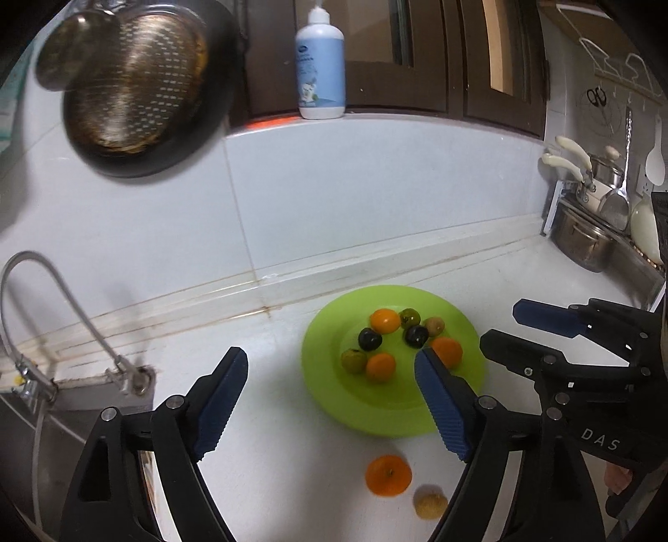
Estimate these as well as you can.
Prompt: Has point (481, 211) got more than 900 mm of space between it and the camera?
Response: no

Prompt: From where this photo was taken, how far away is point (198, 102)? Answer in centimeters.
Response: 17.2 cm

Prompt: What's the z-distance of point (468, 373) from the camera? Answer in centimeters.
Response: 24.8 cm

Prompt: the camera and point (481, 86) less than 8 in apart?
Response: no

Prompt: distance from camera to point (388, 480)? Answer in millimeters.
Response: 160 mm

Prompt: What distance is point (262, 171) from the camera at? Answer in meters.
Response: 0.271 m

